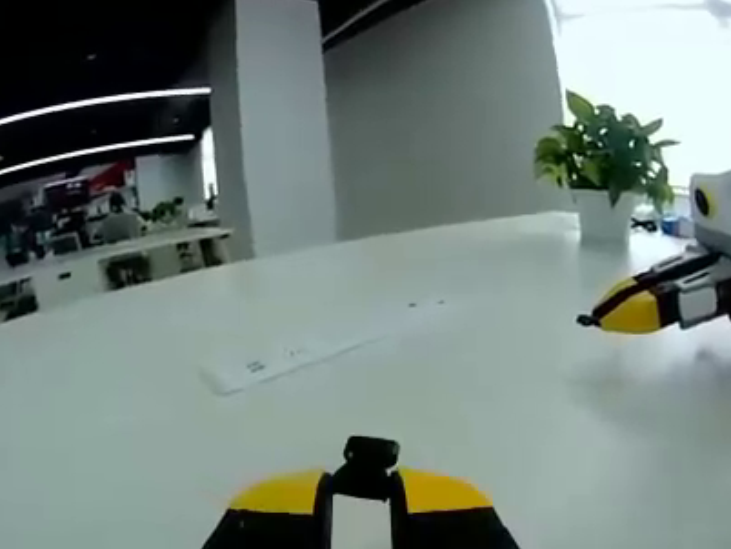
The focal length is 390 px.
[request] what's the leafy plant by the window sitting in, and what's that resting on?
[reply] It's in a white pot resting on the white table.
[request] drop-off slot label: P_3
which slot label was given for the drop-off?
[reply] P_3
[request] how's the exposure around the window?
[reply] The window at the upper right is blown out to nearly pure white.
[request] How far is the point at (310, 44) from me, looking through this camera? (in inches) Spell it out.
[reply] One hundred eleven inches.
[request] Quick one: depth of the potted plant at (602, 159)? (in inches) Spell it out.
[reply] Twenty-six inches.
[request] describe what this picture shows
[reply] A wrist camera view over a white table with a long, flat white object on it, a yellow and black gripper at the bottom, another at the right, and a potted plant near a bright window, with an office area behind.
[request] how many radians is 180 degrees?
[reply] pi, about 3.14 rad
